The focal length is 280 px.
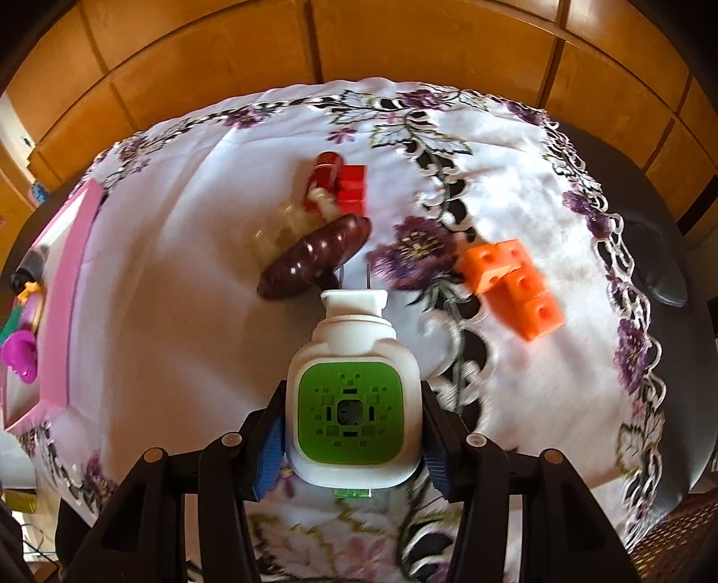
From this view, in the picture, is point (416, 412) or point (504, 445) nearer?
point (416, 412)

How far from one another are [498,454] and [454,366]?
7.3 centimetres

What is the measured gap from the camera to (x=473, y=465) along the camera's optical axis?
0.211 feet

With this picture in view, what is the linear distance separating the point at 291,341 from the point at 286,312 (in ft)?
0.058

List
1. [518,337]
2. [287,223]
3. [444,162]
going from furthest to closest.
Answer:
[444,162], [287,223], [518,337]

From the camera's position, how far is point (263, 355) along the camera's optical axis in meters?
0.144

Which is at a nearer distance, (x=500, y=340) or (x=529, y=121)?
(x=500, y=340)

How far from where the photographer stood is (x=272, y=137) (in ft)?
0.748

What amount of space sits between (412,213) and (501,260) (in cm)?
7.1

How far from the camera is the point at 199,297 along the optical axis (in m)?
0.161

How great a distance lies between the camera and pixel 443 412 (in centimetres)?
8.7

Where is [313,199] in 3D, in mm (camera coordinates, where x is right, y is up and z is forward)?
(-24, 69, 157)

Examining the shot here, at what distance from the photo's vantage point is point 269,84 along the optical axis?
320mm

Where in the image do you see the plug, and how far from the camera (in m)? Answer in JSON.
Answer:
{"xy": [352, 404], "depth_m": 0.086}

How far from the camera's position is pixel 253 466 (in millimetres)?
65

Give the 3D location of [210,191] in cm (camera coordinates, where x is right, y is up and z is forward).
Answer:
(-12.5, 10.7, 20.1)

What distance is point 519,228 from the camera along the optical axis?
0.171 metres

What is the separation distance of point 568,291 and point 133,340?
0.308 meters
